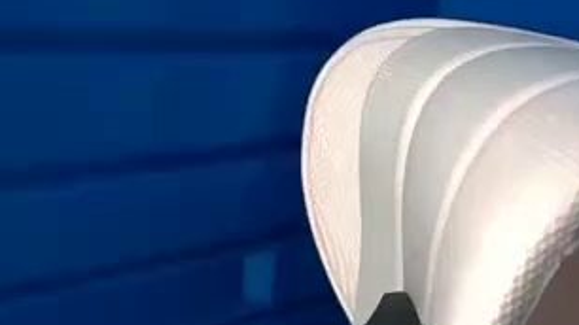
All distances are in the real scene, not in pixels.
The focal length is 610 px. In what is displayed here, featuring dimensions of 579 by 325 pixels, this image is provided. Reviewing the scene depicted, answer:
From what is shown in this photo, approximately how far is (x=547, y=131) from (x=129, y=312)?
0.131 metres

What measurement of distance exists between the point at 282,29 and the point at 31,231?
0.077 m

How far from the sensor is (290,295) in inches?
8.00

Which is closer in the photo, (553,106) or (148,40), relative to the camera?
(553,106)

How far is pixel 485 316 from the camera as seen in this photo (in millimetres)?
70

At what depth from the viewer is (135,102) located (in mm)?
149

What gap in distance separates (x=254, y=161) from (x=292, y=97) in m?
0.021

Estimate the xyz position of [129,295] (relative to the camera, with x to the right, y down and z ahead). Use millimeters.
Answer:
(-43, 37, 171)

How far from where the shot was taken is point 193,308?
18.5cm

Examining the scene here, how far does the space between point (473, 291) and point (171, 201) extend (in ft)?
0.347

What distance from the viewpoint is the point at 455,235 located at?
85mm

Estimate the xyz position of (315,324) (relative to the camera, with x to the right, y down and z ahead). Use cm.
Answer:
(0.9, 5.7, 21.5)

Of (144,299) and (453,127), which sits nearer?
(453,127)

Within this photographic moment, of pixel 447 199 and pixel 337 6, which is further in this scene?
pixel 337 6

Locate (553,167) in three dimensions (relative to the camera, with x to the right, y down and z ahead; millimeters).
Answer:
(33, 0, 74)

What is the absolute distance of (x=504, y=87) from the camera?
0.317 feet

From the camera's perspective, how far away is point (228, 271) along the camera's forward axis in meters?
0.185

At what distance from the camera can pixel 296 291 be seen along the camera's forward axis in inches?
8.01

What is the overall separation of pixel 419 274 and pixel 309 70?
8.6cm

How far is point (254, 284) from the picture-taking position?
193 mm

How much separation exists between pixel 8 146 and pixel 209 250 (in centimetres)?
6.1
